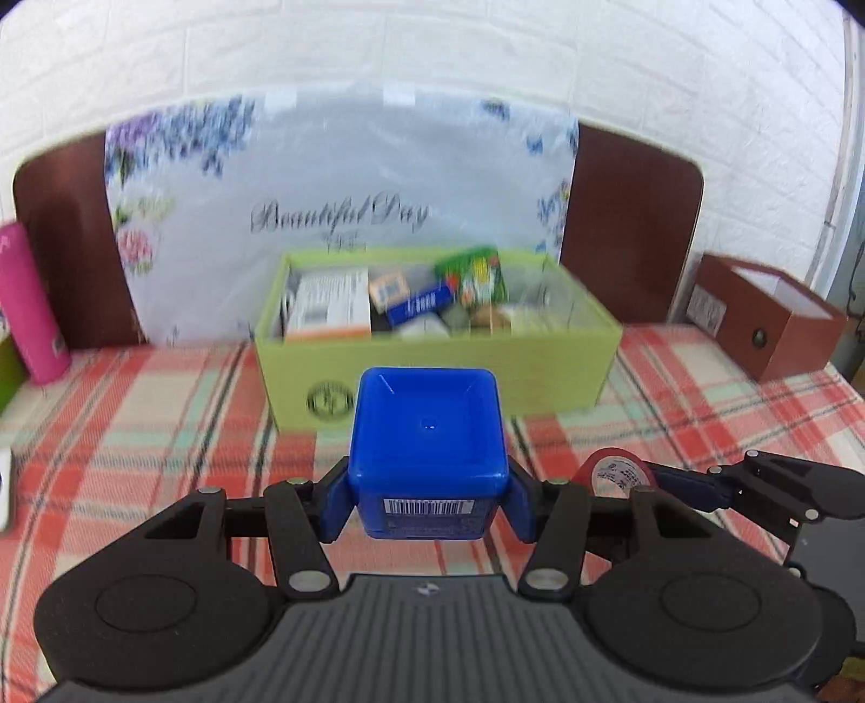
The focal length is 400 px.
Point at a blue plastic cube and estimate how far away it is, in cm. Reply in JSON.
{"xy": [427, 457], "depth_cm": 12.8}
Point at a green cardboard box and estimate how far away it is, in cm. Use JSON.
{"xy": [545, 372], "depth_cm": 30.8}
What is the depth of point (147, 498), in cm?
23.7
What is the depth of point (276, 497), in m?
0.091
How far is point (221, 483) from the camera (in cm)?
26.1
